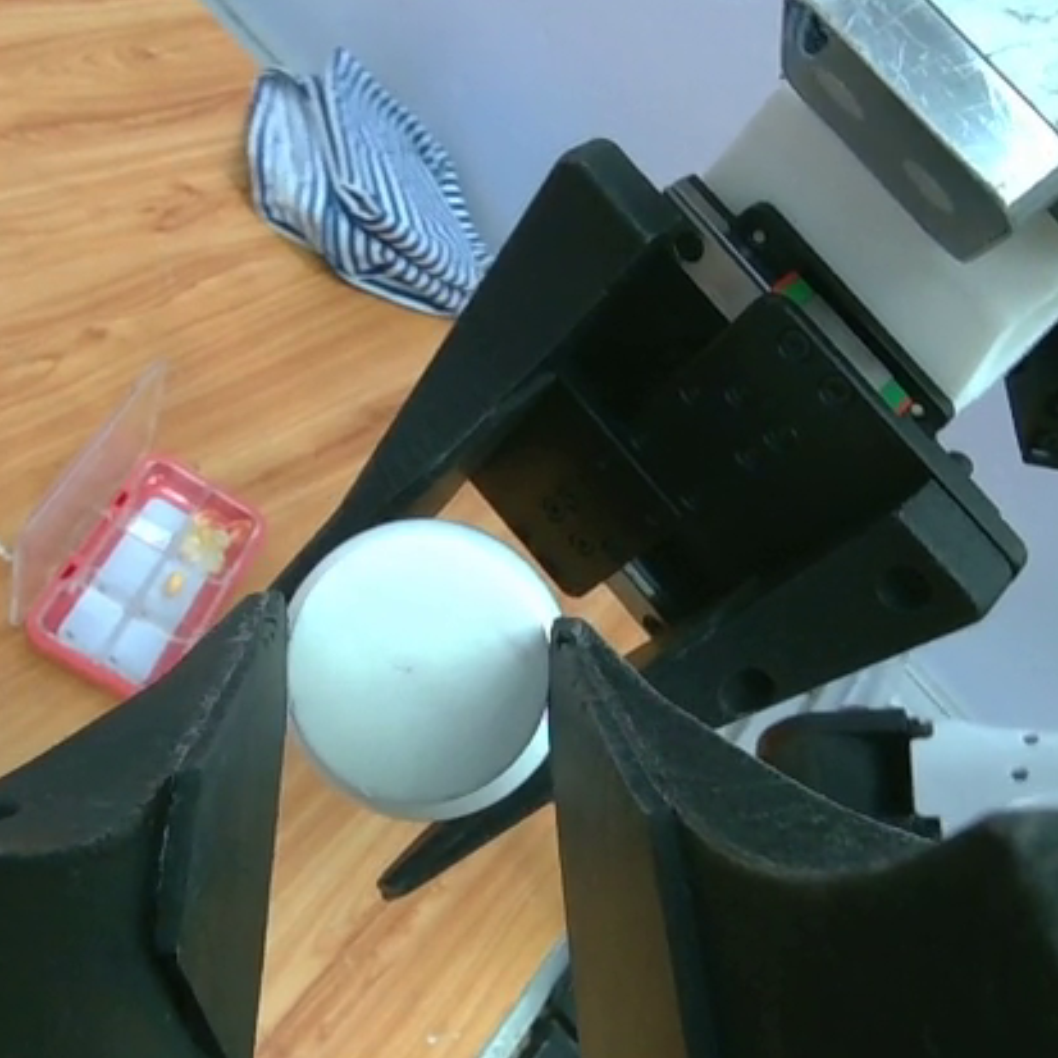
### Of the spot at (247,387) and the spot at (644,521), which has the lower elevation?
spot at (247,387)

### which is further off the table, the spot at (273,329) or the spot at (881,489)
spot at (881,489)

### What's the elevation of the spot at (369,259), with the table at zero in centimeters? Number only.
2.3

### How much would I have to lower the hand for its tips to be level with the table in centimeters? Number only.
27.7

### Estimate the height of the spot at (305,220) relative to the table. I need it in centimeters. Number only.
2.0

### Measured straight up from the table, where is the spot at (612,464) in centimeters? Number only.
27.1

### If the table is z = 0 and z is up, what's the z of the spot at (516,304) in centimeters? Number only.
29.5

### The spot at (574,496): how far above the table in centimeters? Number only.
25.5

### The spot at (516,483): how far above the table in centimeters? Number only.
24.3

